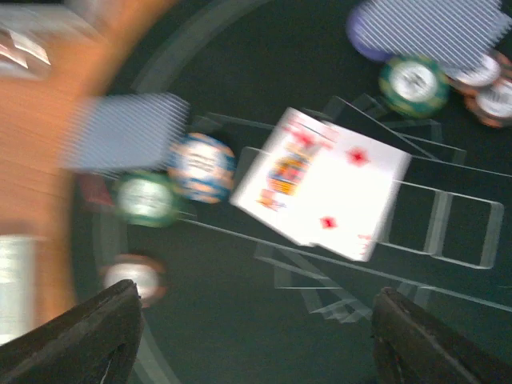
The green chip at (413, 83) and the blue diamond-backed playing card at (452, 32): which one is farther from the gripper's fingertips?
The blue diamond-backed playing card.
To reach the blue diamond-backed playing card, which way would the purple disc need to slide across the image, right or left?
Right.
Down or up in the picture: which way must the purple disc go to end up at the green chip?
Down.
